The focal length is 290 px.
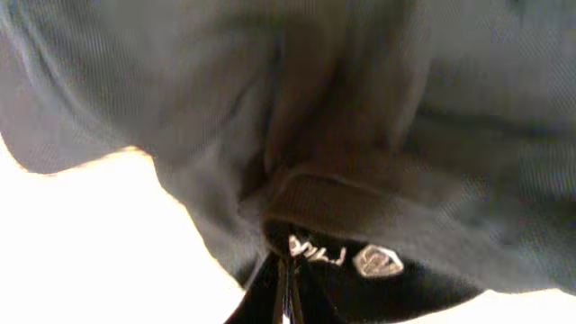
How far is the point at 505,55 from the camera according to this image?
9.1 centimetres

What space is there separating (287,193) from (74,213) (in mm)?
124

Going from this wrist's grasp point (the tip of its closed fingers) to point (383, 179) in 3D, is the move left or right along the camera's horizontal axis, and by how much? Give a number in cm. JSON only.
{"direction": "right", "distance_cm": 3.6}

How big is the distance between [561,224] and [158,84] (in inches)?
6.08

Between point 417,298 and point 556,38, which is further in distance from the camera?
point 417,298

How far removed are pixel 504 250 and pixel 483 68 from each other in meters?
0.070

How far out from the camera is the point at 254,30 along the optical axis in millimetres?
96

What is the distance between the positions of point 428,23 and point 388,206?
0.209ft

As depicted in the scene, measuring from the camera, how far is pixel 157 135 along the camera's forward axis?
0.364ft

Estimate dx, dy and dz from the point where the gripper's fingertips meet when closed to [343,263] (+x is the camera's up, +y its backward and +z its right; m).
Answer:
(-0.007, -0.024, 0.023)

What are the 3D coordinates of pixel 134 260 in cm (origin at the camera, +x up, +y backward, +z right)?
(-5.5, -16.3, -8.7)

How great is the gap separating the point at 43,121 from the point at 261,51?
8.7cm

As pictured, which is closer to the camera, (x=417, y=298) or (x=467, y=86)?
(x=467, y=86)

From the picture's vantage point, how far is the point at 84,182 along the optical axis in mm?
143

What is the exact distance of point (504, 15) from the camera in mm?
87

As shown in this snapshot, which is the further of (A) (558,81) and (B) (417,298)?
(B) (417,298)

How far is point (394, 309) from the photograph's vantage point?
131 mm

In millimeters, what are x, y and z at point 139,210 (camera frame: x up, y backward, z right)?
(-24, -146, -76)

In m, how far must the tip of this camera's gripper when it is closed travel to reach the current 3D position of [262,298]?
0.033

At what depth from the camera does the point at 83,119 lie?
0.105 meters

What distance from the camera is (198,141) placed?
0.113 meters

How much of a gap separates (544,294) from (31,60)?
0.743 feet

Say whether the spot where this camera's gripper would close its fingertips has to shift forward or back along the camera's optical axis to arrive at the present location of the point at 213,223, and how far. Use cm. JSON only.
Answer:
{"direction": "forward", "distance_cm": 2.7}

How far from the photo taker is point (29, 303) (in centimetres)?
19.7

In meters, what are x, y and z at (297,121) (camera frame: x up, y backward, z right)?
(0.015, -0.109, 0.003)

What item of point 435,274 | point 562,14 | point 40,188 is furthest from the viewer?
point 40,188

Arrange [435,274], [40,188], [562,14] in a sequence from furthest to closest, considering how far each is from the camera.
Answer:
[40,188] → [435,274] → [562,14]
